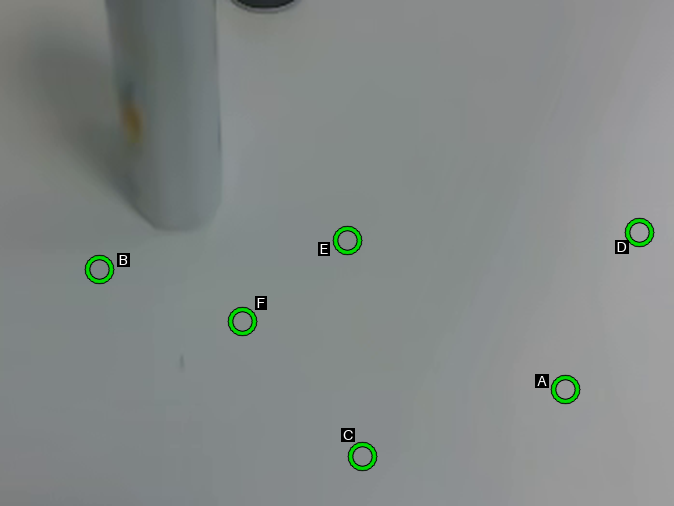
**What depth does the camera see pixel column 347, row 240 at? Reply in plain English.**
Roughly 44.3 centimetres from the viewpoint.

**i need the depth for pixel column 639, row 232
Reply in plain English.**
45.4 centimetres or so.

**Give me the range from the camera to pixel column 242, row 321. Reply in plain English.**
41.7 centimetres, roughly.

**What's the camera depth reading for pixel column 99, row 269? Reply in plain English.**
It's about 42.6 centimetres away.

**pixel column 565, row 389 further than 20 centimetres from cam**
yes

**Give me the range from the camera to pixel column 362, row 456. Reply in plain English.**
38.8 centimetres.

